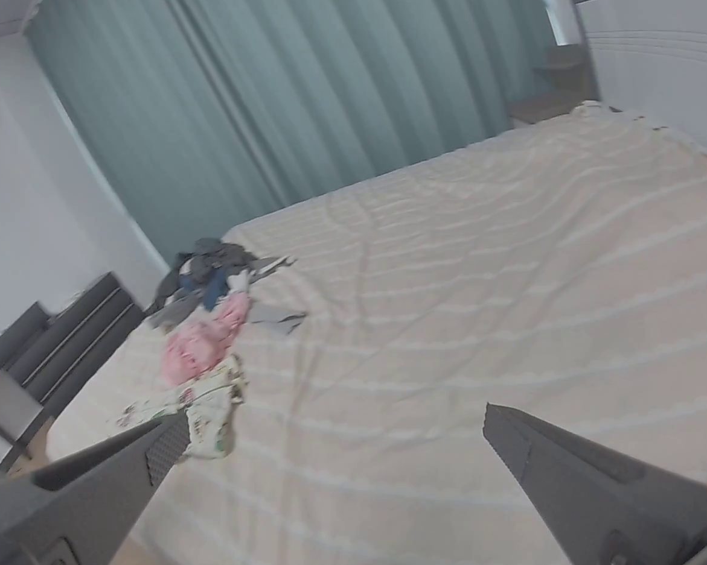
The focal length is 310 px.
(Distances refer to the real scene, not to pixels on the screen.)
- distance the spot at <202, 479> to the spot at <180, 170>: 209.2 centimeters
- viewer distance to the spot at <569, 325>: 39.7 centimeters
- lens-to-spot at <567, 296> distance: 42.6 centimeters
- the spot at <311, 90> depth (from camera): 144.1 centimeters
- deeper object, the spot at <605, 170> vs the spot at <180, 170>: the spot at <180, 170>
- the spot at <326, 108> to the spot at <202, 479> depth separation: 104.0 centimeters
